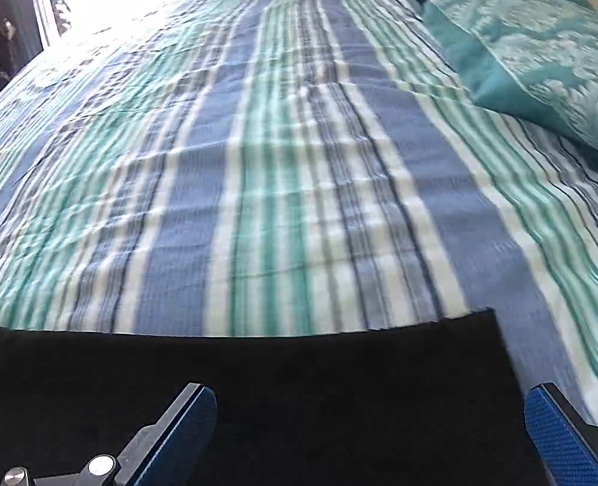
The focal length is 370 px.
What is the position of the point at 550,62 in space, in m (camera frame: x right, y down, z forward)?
(0.259, -0.210, 0.293)

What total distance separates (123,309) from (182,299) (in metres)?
0.05

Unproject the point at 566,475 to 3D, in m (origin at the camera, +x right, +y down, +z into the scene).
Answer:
(0.066, 0.059, 0.060)

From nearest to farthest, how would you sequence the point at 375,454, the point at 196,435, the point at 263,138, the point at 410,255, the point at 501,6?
the point at 196,435 < the point at 375,454 < the point at 410,255 < the point at 263,138 < the point at 501,6

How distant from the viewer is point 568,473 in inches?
2.34

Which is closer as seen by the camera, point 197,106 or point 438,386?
point 438,386

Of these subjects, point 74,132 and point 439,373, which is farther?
point 74,132

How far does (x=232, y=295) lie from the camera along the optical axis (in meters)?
0.23

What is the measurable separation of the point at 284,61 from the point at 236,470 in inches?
22.39

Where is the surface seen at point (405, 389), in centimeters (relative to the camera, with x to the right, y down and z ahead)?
(4.8, 6.7, 15.3)

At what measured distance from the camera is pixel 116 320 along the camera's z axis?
0.23 metres

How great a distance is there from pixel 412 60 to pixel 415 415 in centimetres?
52.8

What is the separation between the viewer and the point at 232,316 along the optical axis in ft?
0.73

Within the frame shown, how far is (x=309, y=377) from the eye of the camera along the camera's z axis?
0.17 metres

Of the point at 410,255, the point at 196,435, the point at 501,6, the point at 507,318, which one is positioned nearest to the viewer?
the point at 196,435

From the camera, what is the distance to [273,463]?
14.2cm

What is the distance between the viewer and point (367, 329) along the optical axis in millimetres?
201

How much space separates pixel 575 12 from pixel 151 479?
2.318ft

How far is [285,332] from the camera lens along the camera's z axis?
8.21 inches

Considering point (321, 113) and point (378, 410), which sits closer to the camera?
point (378, 410)

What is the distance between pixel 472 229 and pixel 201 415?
22.1 cm

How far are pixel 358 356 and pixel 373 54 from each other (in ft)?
1.71

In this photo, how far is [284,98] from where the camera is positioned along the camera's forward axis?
441 millimetres
